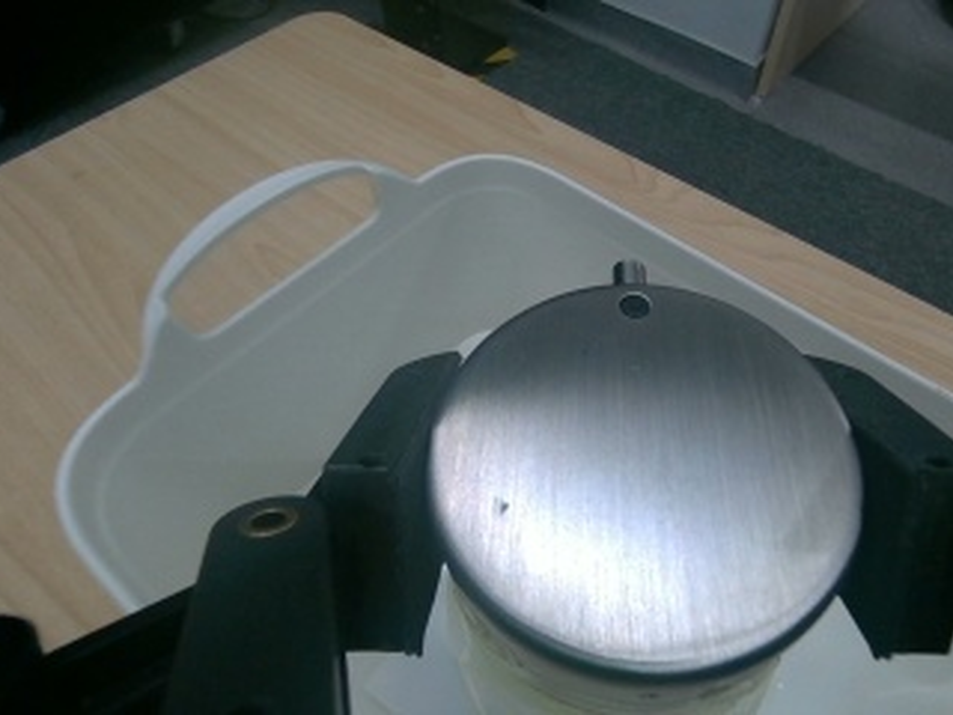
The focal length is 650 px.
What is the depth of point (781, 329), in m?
0.20
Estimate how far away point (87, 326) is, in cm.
30.0
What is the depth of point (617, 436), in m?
0.06
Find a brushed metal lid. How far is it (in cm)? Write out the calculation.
Pixel: (647, 469)
Endpoints: (433, 481), (859, 481)
Size in the image = 859 - 433 = 426 px
Actual size ≈ 4.1 cm
Depth = focal length × actual size / size in the image = 650 × 4.1 / 426 = 6.3 cm
